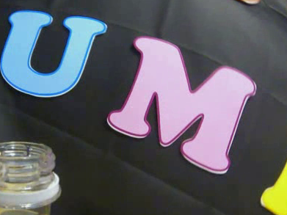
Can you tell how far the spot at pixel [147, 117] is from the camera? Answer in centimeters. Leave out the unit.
60.5
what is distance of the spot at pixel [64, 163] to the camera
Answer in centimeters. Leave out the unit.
58.7
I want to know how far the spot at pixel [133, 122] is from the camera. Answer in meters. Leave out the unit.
0.603
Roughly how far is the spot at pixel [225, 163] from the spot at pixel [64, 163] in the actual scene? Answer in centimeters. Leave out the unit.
43.0
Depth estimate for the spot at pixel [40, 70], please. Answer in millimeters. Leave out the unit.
632
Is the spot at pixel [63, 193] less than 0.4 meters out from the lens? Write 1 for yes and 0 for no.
0
